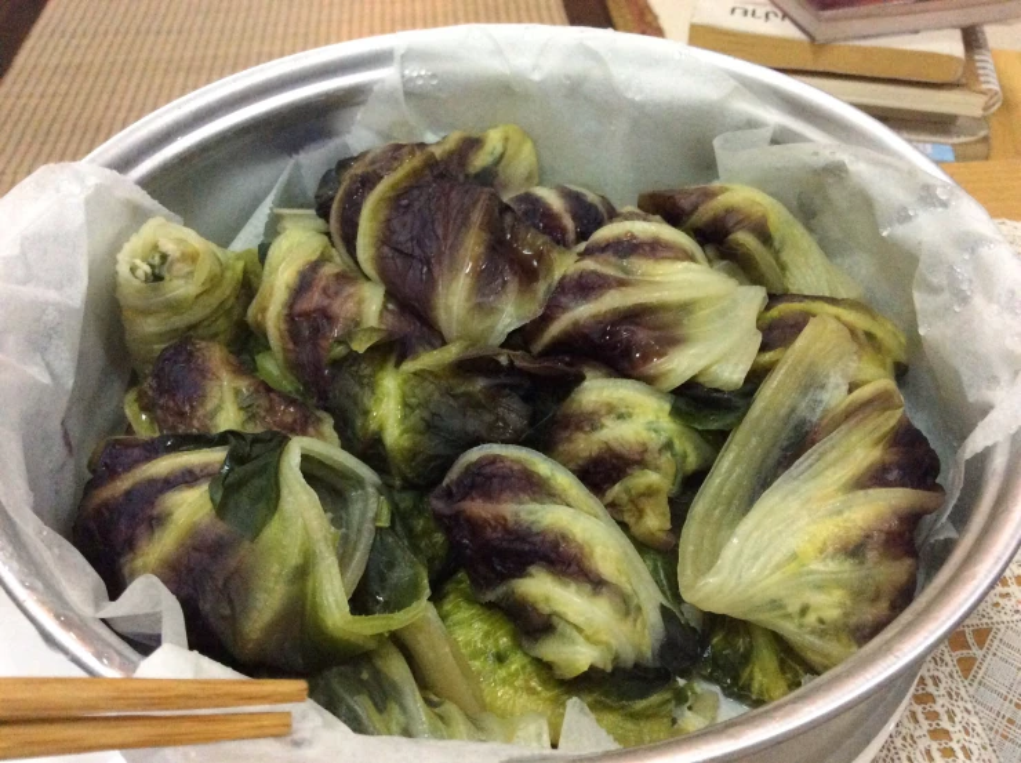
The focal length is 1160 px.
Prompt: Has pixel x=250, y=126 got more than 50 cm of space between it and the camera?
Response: No

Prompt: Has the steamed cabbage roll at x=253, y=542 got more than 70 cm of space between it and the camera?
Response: No

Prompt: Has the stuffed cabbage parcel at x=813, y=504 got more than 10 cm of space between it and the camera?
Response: Yes

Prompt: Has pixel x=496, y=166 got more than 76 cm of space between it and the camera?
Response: No

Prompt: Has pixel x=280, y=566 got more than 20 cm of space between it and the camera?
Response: Yes

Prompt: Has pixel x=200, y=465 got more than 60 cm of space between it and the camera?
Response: No

